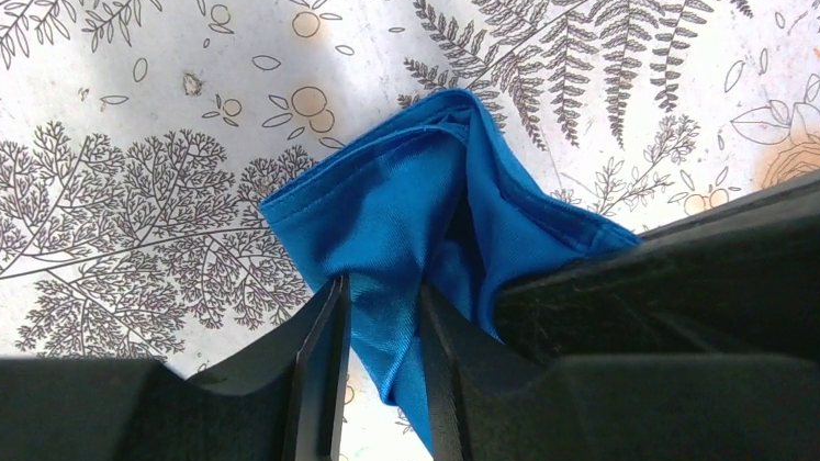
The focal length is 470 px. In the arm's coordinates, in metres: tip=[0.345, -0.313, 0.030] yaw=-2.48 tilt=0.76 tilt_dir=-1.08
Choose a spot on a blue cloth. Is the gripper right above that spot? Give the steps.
Blue cloth: at (419, 205)
Going straight down, the gripper lands at: (381, 286)
Gap right in the image ≈ 0.010 m
Gap up in the image ≈ 0.025 m
Image right, in the arm's axes = (cos(yaw), sin(yaw)) = (cos(-2.48), sin(-2.48)) = (-0.789, -0.614)
Image up, in the arm's axes = (-sin(yaw), cos(yaw)) = (0.614, -0.789)
Move = gap right · image right + gap up · image up = 0.010 · (-0.789, -0.614) + 0.025 · (0.614, -0.789) = (0.007, -0.026) m
Goal = tip + move = (0.345, -0.313) + (0.007, -0.026) = (0.352, -0.339) m
Length of the move = √(0.007² + (-0.026)²) = 0.027 m
Lined up (within 0.02 m)? 0.027 ≥ 0.02, so no
